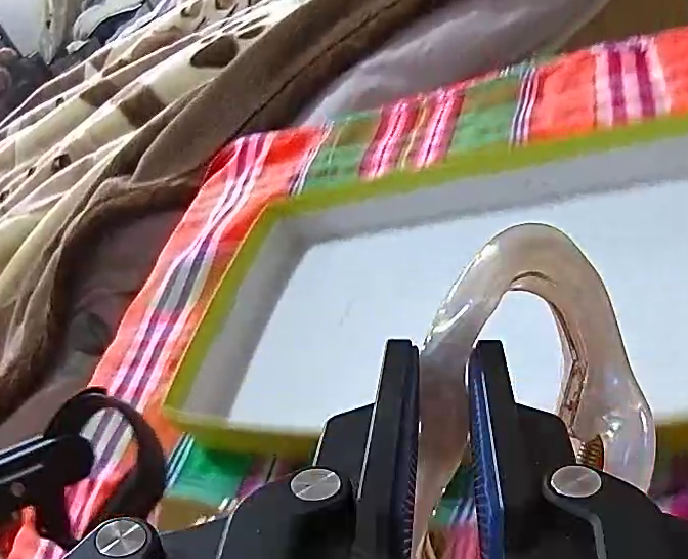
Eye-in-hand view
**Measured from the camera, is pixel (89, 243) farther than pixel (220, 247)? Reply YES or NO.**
YES

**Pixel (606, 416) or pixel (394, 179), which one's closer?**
pixel (606, 416)

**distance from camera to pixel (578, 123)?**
32.5 centimeters

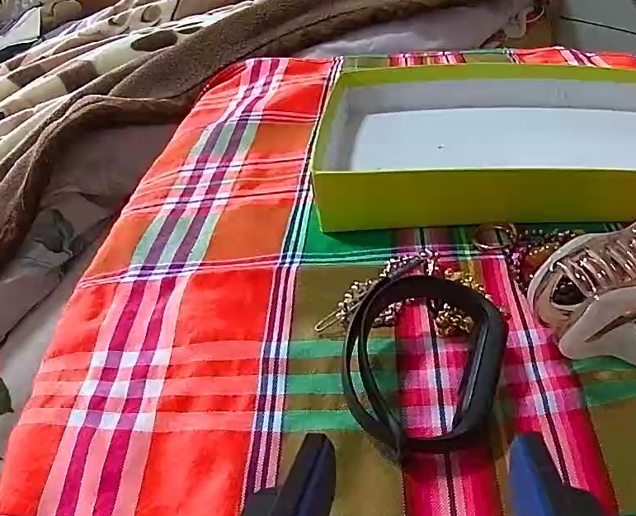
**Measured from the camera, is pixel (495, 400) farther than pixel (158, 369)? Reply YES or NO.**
NO

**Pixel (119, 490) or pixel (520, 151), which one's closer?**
pixel (119, 490)

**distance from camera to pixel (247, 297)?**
22.2 centimeters

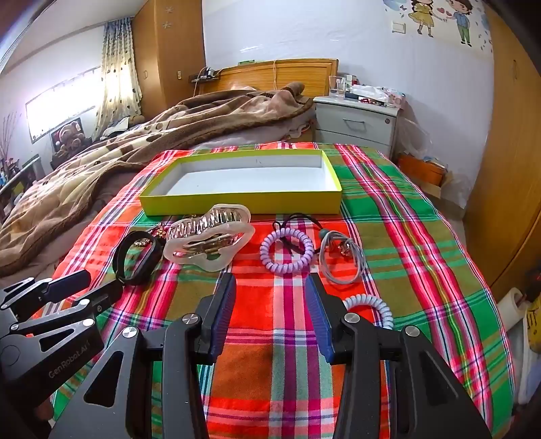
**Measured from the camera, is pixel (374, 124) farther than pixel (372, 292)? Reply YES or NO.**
YES

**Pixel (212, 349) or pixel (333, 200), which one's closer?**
pixel (212, 349)

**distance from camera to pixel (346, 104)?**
76.2 centimeters

